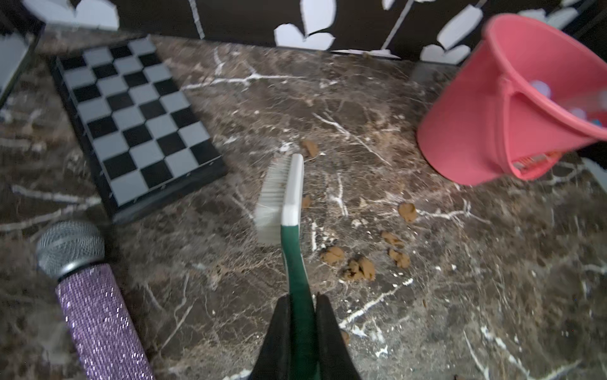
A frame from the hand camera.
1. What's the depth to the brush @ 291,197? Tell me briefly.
Around 13.0 cm.
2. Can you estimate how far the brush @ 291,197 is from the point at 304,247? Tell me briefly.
About 17.9 cm apart.
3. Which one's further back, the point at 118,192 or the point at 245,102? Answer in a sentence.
It would be the point at 245,102.
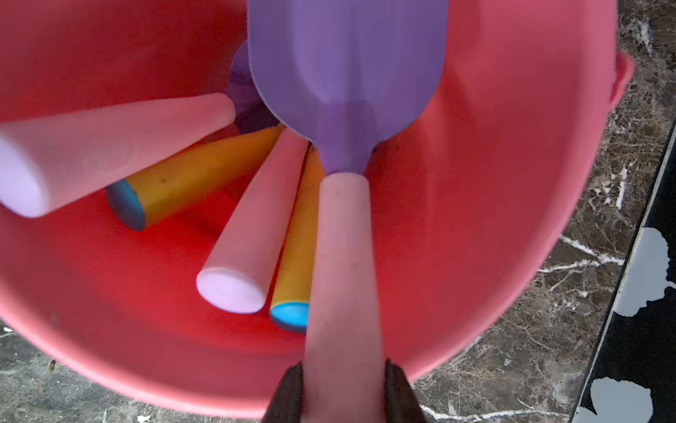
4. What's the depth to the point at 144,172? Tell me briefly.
Around 12.4 cm.
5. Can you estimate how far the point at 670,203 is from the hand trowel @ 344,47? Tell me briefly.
About 46.0 cm apart.
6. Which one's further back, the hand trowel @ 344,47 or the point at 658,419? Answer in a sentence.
It would be the point at 658,419.
